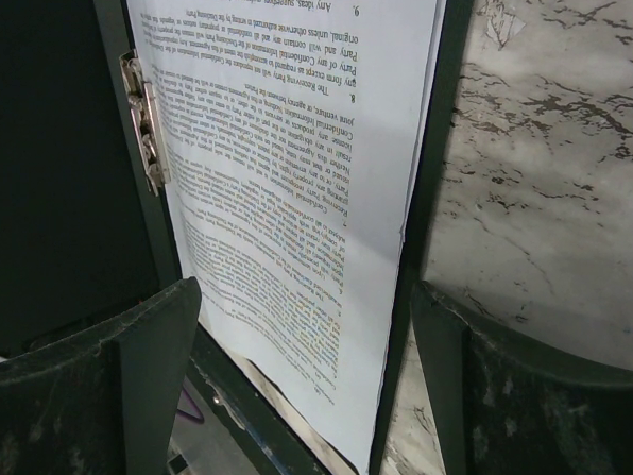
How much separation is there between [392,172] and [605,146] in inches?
2.35

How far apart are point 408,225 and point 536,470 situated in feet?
0.281

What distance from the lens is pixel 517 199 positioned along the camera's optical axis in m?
0.110

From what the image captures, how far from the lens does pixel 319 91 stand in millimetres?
148

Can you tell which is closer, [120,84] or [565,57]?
[565,57]

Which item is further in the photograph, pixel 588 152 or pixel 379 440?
pixel 379 440

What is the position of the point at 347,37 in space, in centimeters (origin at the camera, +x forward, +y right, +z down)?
(12.9, 1.0, -6.2)

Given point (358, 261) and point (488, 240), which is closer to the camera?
point (488, 240)

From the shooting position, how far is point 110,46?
26.6 centimetres

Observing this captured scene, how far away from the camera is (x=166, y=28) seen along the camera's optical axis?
0.217 metres

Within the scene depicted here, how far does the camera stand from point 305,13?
0.139 m

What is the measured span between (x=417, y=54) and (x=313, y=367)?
0.175 m

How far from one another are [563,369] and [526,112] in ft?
0.204

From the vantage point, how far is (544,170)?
0.335 feet

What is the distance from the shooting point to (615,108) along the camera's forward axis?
0.087 m

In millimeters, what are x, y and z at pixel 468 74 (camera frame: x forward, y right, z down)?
(107, 40, -42)

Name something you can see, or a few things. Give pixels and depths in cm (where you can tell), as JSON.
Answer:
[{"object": "folder", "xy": [41, 137]}, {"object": "files", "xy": [286, 190], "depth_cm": 18.7}]

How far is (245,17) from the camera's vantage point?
0.165 meters
